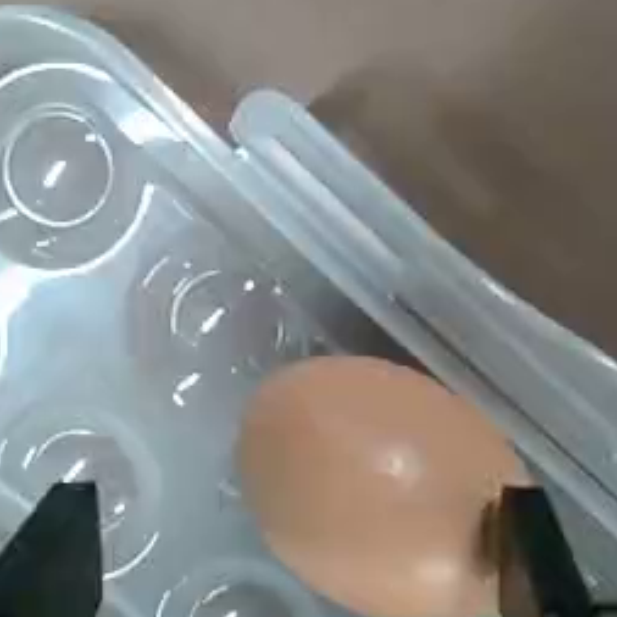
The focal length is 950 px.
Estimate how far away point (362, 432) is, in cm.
16.4
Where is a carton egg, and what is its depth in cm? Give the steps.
Position in the image: (374, 491)
Opposite edges: (345, 607), (407, 365)
Span in pixels = √((407 - 345)² + (607 - 365)²) = 250 px
Real span ≈ 4.4 cm
Distance from the camera = focal length × real span / span in pixels = 950 × 4.4 / 250 = 16.7 cm
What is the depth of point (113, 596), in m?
0.204
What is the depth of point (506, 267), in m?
0.192
